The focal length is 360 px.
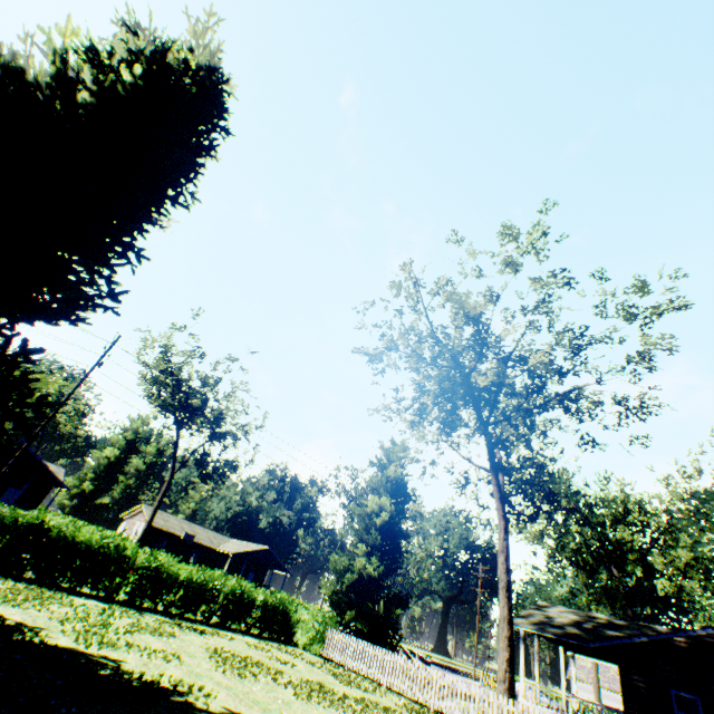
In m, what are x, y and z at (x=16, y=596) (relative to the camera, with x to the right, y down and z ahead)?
(-10.42, 7.32, 10.91)

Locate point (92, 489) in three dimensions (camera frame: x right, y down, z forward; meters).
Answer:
(-49.96, 24.93, 67.31)

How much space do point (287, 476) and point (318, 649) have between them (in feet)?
191

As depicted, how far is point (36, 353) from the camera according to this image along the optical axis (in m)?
7.63

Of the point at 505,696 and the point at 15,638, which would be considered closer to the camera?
the point at 15,638

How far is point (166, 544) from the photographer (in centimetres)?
4691

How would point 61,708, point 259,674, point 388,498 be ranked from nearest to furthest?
point 61,708
point 259,674
point 388,498

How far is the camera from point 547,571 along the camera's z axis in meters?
43.2

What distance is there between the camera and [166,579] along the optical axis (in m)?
17.3

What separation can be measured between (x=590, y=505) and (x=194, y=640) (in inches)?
1714

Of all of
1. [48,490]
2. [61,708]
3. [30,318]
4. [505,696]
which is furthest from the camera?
[48,490]

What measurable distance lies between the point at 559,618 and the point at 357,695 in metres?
17.1

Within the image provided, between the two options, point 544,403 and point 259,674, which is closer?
point 259,674

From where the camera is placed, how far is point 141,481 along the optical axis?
256 ft

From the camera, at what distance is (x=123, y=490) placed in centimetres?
7606

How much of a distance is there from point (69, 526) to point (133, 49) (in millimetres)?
18540

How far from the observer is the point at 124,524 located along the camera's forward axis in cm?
5134

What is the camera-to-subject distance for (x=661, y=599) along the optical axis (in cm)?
3478

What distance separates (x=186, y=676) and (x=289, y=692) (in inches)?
136

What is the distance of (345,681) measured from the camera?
49.9ft

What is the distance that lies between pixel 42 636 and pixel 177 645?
16.2ft

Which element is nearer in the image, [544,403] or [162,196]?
[162,196]

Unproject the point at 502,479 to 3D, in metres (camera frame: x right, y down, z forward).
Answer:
(8.54, 7.17, 20.95)
